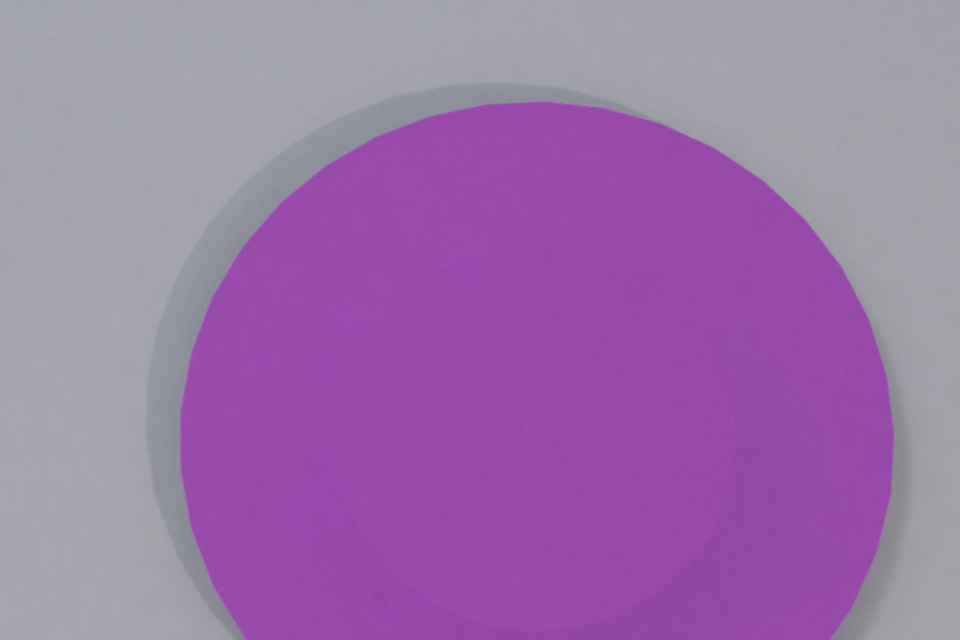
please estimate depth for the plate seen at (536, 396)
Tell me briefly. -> I'd say 0.598 metres.
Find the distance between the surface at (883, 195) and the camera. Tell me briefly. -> Roughly 0.625 metres from the viewpoint.
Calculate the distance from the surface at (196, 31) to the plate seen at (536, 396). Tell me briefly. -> Straight line: 0.167 metres.
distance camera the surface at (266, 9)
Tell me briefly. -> Roughly 0.649 metres from the viewpoint.
